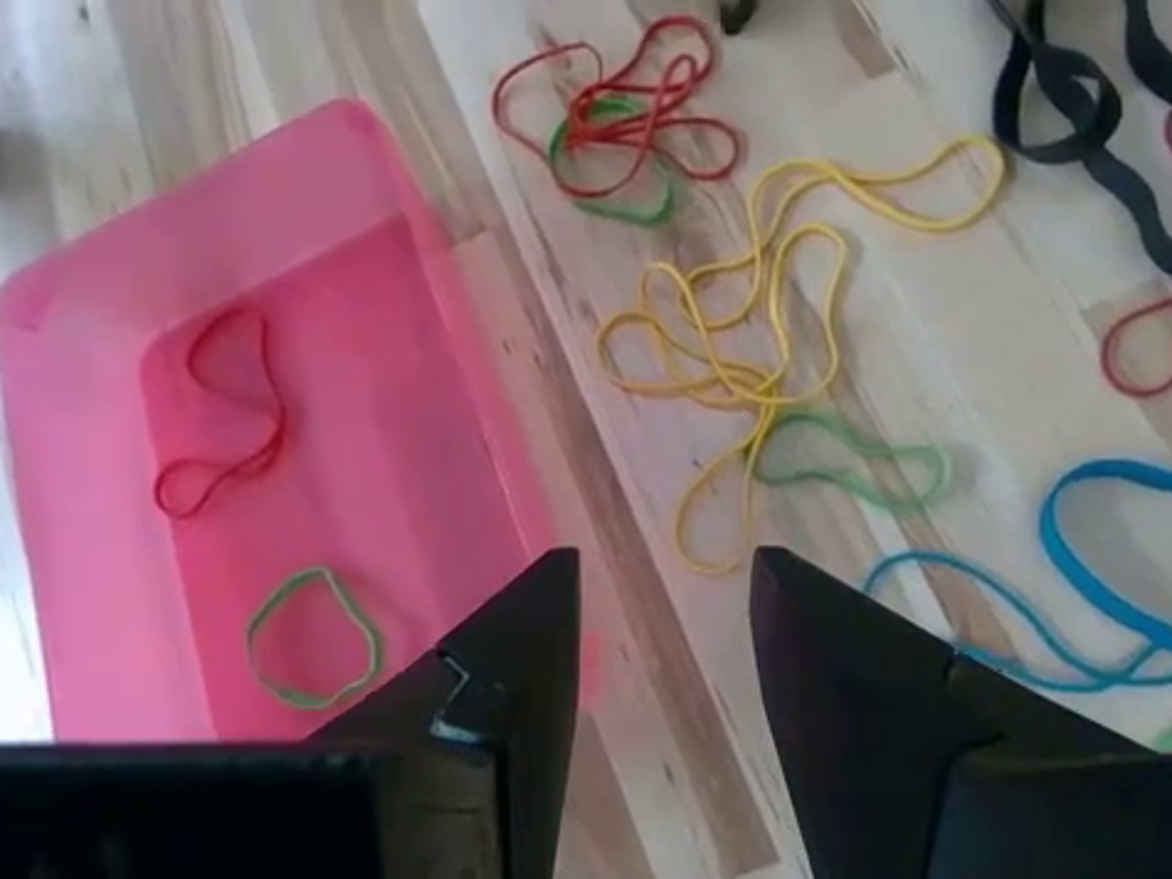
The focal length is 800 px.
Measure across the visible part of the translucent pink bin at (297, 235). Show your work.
True span ~ 18.8 cm
Edge pixels: (24, 533), (484, 354)
Span in the image = sqrt((484 - 24)**2 + (533 - 354)**2) = 494 px
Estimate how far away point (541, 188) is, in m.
0.36
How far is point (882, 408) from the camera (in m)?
0.30
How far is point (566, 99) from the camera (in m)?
0.37
